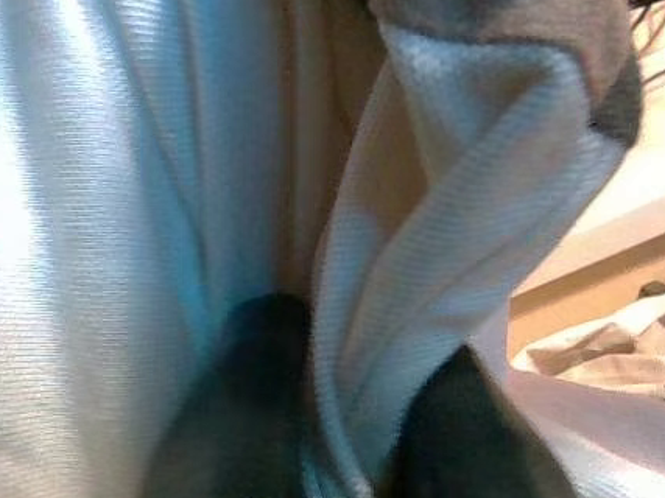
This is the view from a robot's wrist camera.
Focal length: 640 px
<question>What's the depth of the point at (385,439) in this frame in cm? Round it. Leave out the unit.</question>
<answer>7</answer>
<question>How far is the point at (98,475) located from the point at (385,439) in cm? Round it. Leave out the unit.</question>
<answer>3</answer>
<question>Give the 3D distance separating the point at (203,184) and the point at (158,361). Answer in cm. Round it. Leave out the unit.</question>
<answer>2</answer>
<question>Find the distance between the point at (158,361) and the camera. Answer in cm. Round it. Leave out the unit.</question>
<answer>8</answer>
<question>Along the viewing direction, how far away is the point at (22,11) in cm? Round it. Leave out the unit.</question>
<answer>7</answer>
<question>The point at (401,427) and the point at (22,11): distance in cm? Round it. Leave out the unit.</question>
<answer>6</answer>
